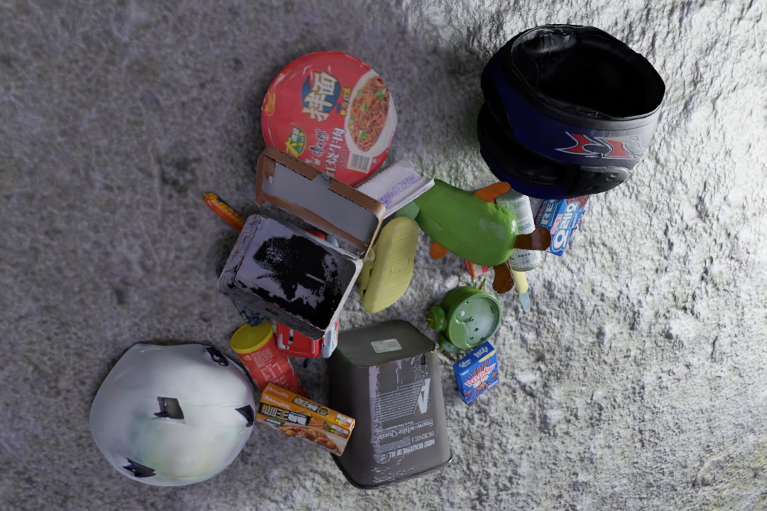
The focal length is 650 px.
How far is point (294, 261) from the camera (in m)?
0.849
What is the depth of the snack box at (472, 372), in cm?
126.9
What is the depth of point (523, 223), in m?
1.152
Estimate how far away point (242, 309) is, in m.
1.004
